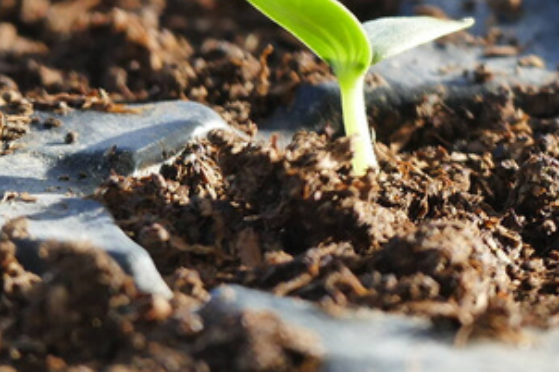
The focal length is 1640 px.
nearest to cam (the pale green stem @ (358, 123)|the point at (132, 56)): pale green stem @ (358, 123)
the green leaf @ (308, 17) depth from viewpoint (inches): 8.4
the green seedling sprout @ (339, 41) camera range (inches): 8.4
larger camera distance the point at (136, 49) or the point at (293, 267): point at (136, 49)
